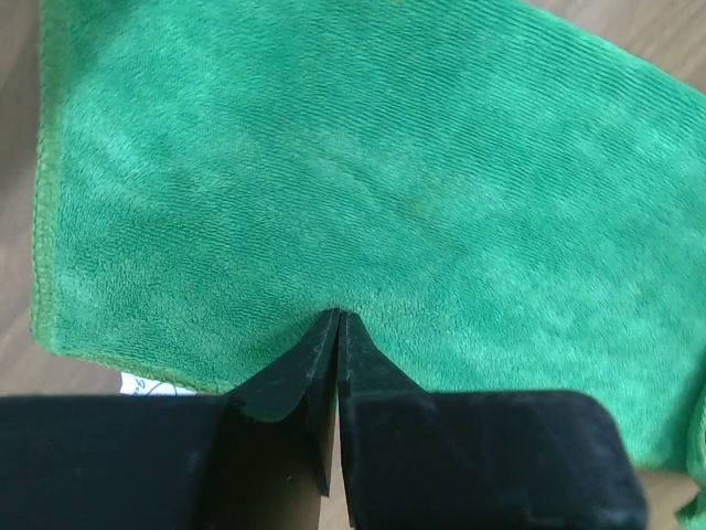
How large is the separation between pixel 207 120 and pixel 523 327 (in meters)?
0.127

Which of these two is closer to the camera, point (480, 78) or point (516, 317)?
point (480, 78)

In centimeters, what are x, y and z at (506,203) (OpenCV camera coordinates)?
(4.9, -2.2, 14.1)

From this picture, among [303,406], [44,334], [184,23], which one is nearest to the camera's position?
[303,406]

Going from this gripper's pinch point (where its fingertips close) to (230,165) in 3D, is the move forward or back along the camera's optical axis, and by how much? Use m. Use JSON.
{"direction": "back", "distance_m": 0.022}

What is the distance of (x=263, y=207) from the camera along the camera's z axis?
13.3 cm

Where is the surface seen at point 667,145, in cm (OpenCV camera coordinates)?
(10.4, -4.2, 14.2)

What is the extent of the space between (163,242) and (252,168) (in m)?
0.036

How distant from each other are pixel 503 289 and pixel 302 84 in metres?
0.095

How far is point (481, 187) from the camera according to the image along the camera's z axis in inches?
5.45

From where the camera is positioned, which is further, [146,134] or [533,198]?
[533,198]

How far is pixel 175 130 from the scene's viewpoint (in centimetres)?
12.2

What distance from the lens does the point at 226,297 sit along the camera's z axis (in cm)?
14.3

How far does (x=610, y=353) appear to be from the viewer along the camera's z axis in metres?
0.169

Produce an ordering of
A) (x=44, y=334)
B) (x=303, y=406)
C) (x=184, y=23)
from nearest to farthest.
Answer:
1. (x=303, y=406)
2. (x=184, y=23)
3. (x=44, y=334)

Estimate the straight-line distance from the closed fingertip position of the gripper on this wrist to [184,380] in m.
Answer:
0.059

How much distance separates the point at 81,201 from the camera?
12.6cm

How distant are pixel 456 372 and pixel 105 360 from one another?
0.405 feet

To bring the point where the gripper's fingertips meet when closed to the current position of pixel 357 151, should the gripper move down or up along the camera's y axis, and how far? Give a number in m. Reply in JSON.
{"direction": "up", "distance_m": 0.052}

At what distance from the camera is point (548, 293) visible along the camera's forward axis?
0.155 m

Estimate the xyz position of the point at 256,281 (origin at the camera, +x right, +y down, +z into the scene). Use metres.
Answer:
(-0.033, 0.003, 0.142)

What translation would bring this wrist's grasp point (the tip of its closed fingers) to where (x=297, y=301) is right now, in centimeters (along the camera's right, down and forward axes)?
(-1.4, -0.6, -0.4)

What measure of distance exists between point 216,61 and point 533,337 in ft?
0.459

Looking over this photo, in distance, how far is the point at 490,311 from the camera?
0.155 m

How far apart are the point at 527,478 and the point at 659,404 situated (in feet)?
0.646

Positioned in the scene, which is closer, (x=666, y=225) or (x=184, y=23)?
(x=184, y=23)

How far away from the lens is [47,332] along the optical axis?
0.138 meters
